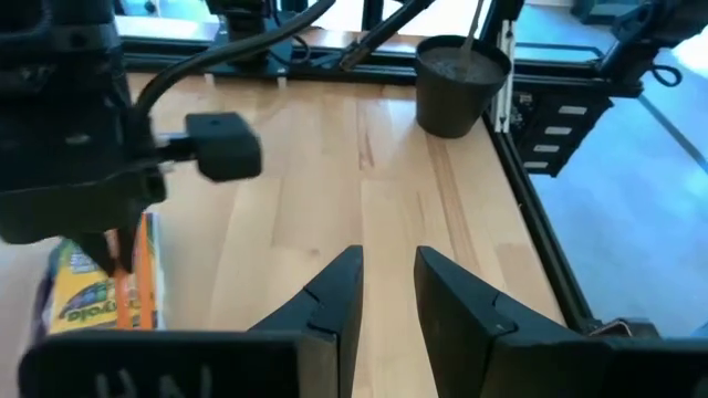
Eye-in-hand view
Measured at the fingertips, my distance to the dark plant pot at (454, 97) is 36.8 centimeters.
